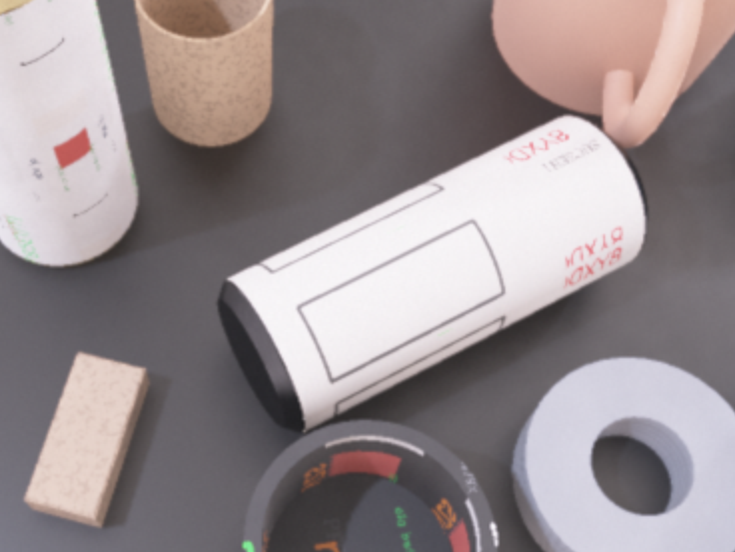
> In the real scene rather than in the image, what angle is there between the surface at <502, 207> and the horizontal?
~2°
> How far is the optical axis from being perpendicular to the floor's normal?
~63°
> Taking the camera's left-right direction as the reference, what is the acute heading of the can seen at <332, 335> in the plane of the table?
~31°
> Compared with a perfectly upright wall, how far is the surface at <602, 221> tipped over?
~49°
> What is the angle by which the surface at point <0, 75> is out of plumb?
~0°
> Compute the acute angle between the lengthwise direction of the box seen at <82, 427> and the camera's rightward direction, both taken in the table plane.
~77°
